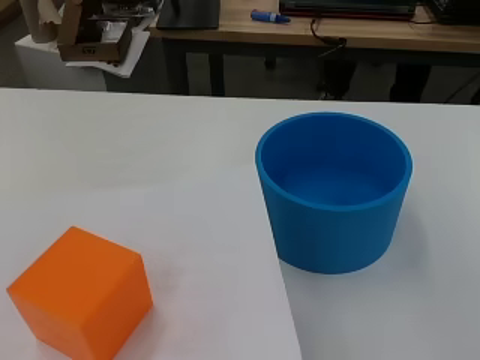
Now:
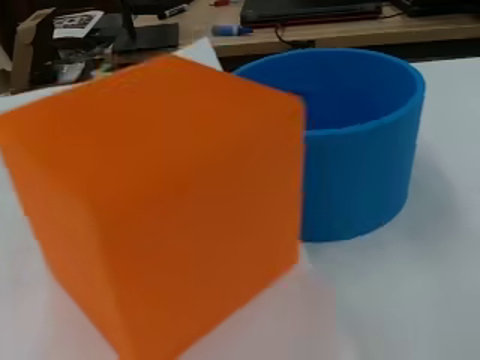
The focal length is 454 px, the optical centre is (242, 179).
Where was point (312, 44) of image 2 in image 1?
[344, 43]
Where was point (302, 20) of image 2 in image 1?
[338, 14]
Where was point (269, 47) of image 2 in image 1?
[303, 39]
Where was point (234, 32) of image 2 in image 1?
[272, 19]
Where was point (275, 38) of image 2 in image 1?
[309, 31]
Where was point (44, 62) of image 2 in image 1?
[88, 16]
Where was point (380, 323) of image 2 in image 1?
[348, 343]
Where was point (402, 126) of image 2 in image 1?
[387, 208]
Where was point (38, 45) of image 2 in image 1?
[86, 4]
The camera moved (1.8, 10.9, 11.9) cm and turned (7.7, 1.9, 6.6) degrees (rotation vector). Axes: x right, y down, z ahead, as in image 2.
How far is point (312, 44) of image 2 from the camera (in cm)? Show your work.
In image 1: (344, 43)
Lens distortion: small
With the camera's turn undone = (344, 43) rotated by (-7.7, -1.9, -6.6) degrees = (313, 98)
Disparity in y = 98 - 44 = 54 px
Pixels from centre = 98 - 179 = -81 px
Depth = (focal length * move down - pixels from centre * move ahead) / disparity = (454 * 10.9 - (-81) * 11.9) / 54 = (4948.6 - (-963.9)) / 54 = 5912.5 / 54 = 109.5 cm
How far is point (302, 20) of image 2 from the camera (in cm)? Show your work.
In image 1: (338, 14)
Lens distortion: small
With the camera's turn undone = (338, 14) rotated by (-7.7, -1.9, -6.6) degrees = (304, 72)
Disparity in y = 72 - 20 = 52 px
Pixels from centre = 72 - 179 = -107 px
Depth = (focal length * move down - pixels from centre * move ahead) / disparity = (454 * 10.9 - (-107) * 11.9) / 52 = (4948.6 - (-1273.3)) / 52 = 6221.9 / 52 = 119.7 cm
